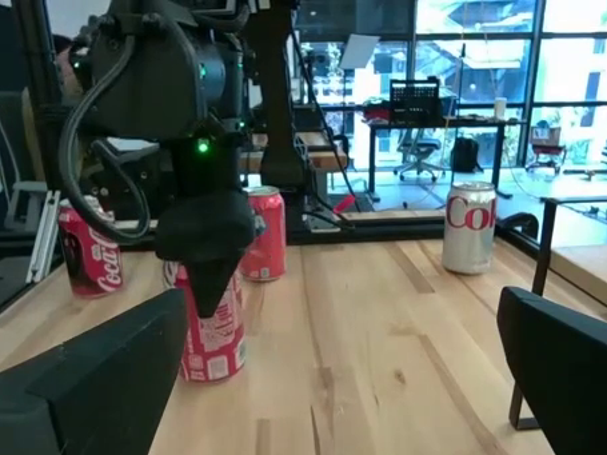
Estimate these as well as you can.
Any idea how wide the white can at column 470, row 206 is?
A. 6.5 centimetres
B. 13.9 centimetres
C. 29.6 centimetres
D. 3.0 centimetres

A. 6.5 centimetres

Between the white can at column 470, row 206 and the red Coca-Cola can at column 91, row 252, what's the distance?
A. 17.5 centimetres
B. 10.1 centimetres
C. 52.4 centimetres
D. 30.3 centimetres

C. 52.4 centimetres

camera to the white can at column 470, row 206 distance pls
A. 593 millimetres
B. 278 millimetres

A. 593 millimetres

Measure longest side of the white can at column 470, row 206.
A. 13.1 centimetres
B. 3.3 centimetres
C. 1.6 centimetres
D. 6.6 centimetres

A. 13.1 centimetres

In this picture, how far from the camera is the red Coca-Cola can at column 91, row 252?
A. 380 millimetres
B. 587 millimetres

B. 587 millimetres

